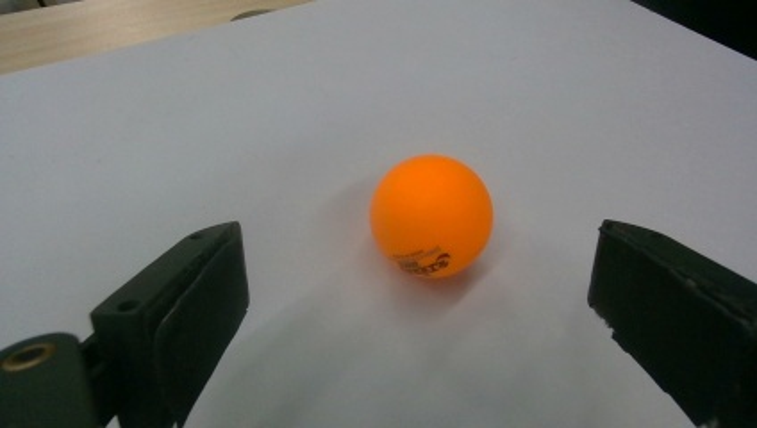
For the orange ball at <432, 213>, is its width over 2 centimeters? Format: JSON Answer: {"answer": true}
